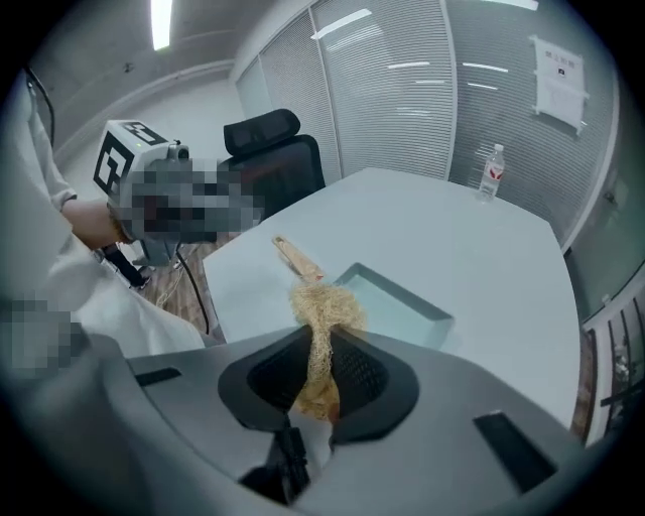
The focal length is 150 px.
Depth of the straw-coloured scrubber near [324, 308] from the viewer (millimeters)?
112
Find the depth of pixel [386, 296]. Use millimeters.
232
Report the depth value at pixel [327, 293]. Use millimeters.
118
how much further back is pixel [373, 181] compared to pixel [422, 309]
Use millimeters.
397
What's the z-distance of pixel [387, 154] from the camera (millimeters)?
1069
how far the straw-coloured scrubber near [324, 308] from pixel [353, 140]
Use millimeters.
1545
